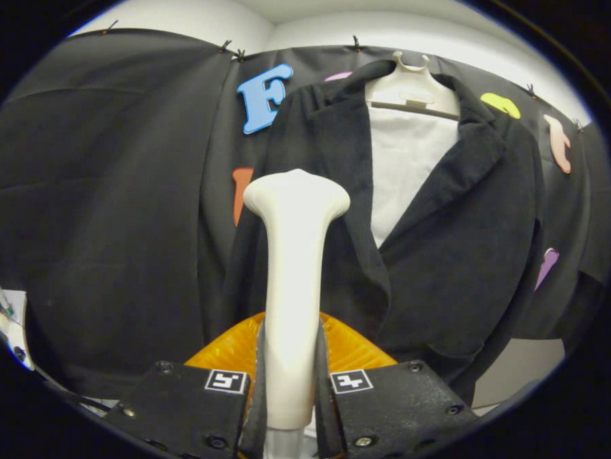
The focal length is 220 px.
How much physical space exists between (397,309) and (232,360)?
183 millimetres

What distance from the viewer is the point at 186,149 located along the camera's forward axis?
2.320ft

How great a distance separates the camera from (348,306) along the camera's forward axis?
9.00 inches

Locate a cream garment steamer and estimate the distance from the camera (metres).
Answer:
(293, 264), 0.126 metres

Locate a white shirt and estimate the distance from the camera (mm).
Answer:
[406,169], 215 mm

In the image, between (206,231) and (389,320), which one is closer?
(389,320)

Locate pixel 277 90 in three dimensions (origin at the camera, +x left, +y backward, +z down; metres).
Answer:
(0.101, -0.699, -0.632)

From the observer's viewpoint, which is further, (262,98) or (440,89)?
(262,98)

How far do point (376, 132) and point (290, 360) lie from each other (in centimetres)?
26.1

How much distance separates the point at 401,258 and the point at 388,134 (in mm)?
161

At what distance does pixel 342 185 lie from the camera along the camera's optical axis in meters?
0.216

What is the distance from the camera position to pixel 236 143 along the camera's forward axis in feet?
2.650

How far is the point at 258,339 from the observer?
10.2cm

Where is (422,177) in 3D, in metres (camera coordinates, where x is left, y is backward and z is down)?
(-0.126, -0.205, -0.062)

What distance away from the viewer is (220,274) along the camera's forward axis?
34.06 inches

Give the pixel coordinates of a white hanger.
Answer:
(412, 90)

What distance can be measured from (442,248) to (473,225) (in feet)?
0.148

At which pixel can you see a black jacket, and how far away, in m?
(465, 236), 0.180 m

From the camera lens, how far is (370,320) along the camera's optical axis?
8.48 inches

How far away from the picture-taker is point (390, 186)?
224 mm

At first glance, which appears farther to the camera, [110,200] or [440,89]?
[110,200]
